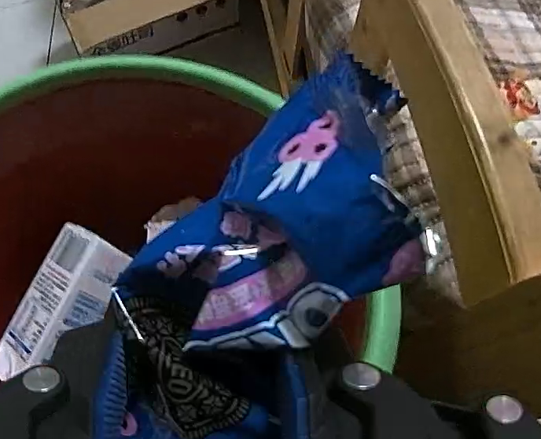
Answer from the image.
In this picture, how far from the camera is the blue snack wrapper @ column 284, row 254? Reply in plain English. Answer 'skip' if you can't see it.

Seen from the camera, the blue snack wrapper @ column 284, row 254 lies at a depth of 3.5 in.

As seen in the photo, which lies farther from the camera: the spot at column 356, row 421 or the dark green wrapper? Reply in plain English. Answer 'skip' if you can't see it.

skip

